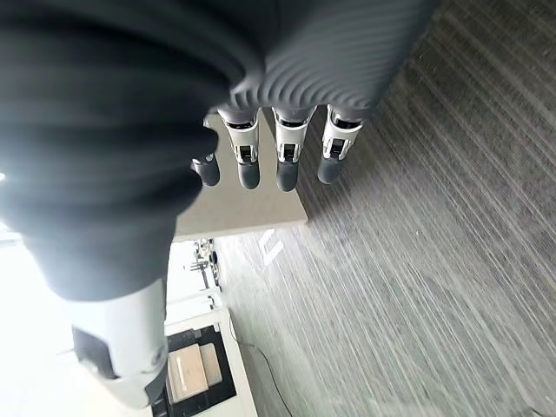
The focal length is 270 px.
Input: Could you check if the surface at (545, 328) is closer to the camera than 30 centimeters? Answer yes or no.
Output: No.
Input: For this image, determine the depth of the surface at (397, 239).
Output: 78.1 centimeters.
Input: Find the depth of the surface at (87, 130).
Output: 4.3 centimeters.
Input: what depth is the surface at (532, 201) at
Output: 51.4 centimeters.
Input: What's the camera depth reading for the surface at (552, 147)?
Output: 48.0 centimeters.
